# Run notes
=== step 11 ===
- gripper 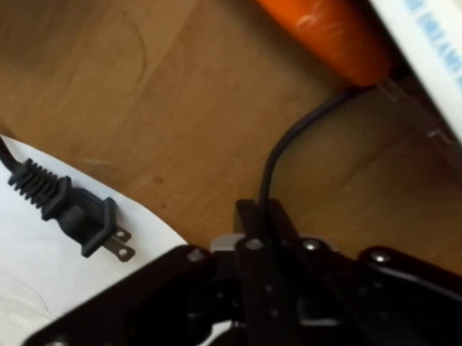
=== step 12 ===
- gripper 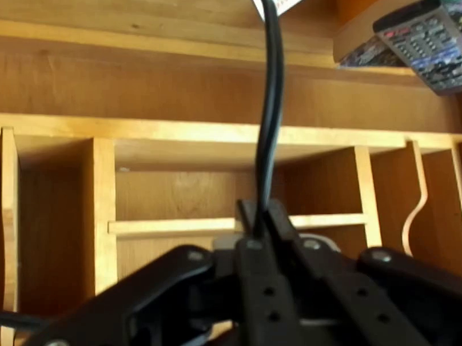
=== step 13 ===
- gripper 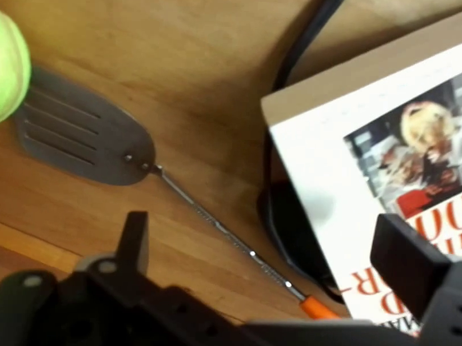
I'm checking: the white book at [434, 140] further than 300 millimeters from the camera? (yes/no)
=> no
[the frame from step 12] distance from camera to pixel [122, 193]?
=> I'd say 468 millimeters.
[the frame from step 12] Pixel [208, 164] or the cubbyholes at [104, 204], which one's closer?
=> The cubbyholes at [104, 204] sit closer.
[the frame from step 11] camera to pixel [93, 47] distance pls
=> Somewhere near 136 millimeters.
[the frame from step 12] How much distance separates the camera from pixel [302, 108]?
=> I'd estimate 590 millimeters.
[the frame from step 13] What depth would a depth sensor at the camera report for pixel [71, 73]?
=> It's 215 millimeters away.
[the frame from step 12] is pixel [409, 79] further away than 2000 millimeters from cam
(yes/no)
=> no
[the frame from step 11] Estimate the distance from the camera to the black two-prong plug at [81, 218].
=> 164 millimeters or so.
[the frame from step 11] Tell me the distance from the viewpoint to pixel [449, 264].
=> 197 millimeters, roughly.
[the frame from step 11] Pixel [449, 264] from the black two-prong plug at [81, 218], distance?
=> My estimate is 161 millimeters.
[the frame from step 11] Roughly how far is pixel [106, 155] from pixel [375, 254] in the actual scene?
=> It's about 104 millimeters.
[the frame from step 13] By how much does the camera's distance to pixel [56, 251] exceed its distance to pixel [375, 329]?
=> About 228 millimeters further away.
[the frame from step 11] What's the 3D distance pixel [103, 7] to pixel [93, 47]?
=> Around 14 millimeters.
